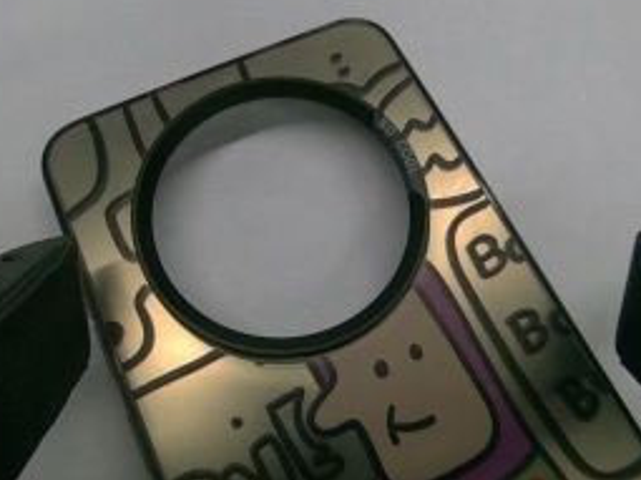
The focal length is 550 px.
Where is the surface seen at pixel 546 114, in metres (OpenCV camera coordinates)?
(0.053, -0.029, 0.129)

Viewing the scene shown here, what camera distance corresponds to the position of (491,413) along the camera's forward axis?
0.098 m

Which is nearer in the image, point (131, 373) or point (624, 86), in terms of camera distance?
point (131, 373)

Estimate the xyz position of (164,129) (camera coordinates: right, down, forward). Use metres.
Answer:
(-0.032, -0.022, 0.109)

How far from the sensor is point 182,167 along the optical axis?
118mm

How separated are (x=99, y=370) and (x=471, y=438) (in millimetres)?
70

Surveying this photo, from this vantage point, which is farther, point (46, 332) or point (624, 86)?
point (624, 86)

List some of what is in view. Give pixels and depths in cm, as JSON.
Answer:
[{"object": "shiny gold-toned phone case", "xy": [353, 335], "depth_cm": 10.0}]

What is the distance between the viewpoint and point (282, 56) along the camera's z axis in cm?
11.6

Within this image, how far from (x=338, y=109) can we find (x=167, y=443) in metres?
0.073

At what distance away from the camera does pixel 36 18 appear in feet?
0.415

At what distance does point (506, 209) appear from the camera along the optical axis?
0.121 metres

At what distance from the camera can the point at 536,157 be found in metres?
0.125

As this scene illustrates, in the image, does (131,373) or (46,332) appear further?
(131,373)

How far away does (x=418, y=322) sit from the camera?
102 mm

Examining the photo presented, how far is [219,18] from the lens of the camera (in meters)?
0.130

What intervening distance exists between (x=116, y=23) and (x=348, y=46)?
5.7 cm
